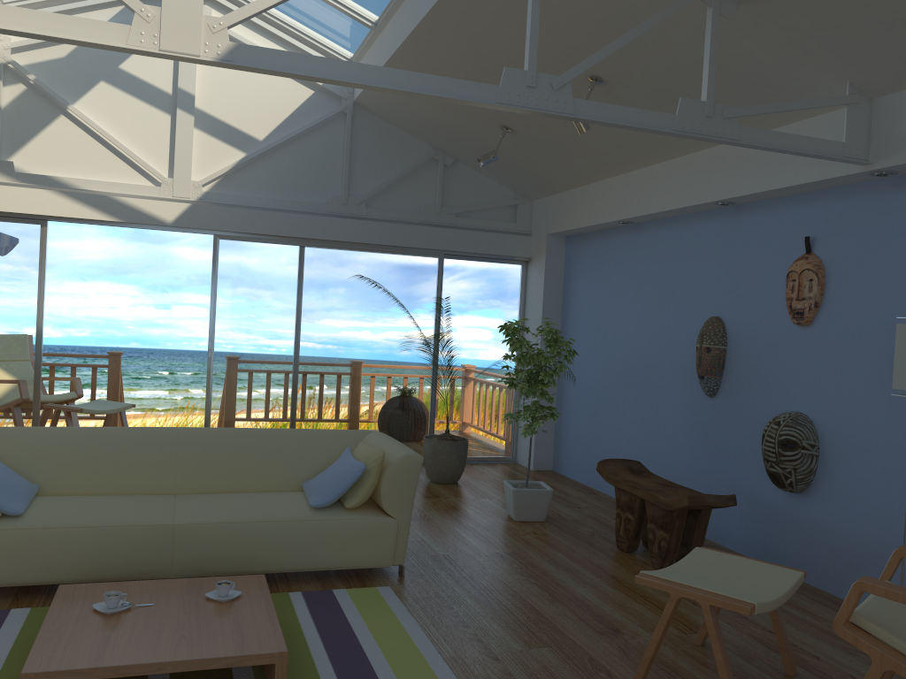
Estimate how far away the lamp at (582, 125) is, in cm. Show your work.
Opposite edges: (594, 75), (579, 134)
Actual span: about 37.8 cm
Apparent span = sqrt((594 - 579)^2 + (134 - 75)^2) = 61 px
Focal length: about 780 px
Depth = focal length * actual span / apparent span = 780 * 37.8 / 61 = 483.3 cm
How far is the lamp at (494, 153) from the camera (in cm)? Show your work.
Opposite edges: (508, 126), (480, 167)
Actual span: about 38.6 cm
Apparent span = sqrt((508 - 480)^2 + (167 - 126)^2) = 50 px
Depth = focal length * actual span / apparent span = 780 * 38.6 / 50 = 602.2 cm
